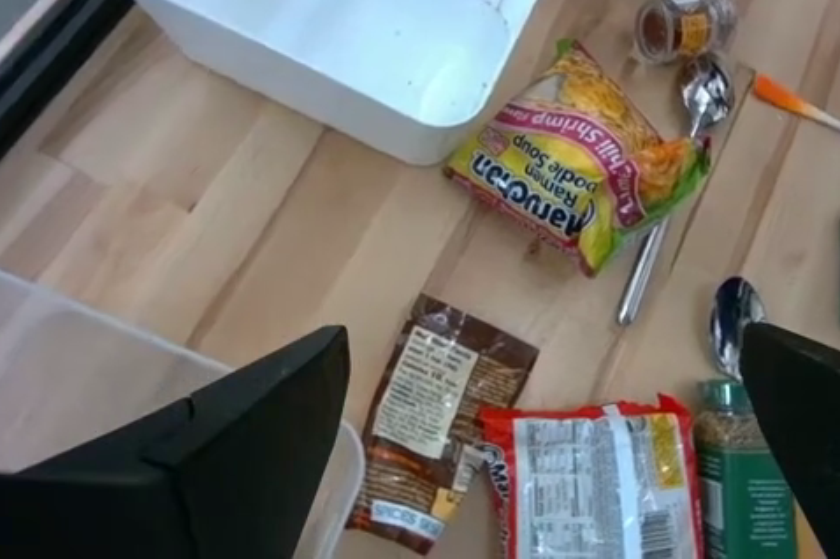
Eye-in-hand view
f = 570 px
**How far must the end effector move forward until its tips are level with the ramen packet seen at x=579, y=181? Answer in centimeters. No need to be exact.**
approximately 19 centimeters

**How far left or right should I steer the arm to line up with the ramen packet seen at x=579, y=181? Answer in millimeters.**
right: 32 millimeters

